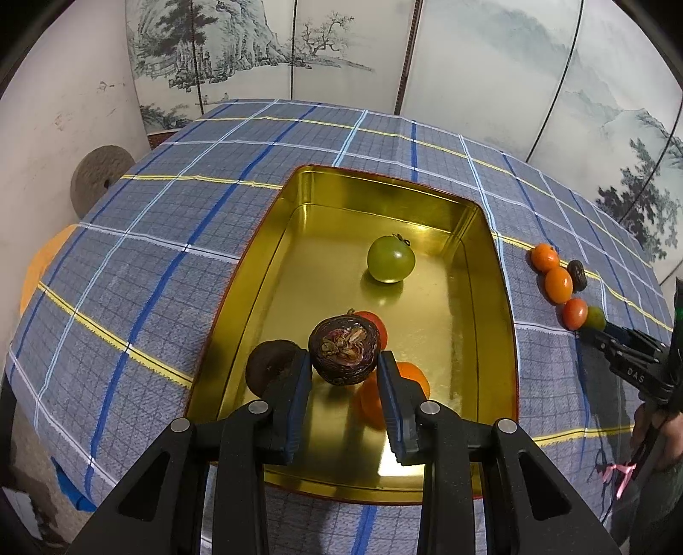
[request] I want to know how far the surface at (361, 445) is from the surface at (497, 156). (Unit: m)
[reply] It's about 0.551 m.
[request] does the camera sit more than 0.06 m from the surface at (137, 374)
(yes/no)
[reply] yes
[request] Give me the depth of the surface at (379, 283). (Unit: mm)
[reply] Depth: 212 mm.
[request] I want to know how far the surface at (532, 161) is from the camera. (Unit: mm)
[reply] Somewhere near 665 mm.
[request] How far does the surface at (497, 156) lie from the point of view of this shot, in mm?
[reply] Somewhere near 417 mm.
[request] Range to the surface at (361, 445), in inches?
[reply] Somewhere near 5.6 in.
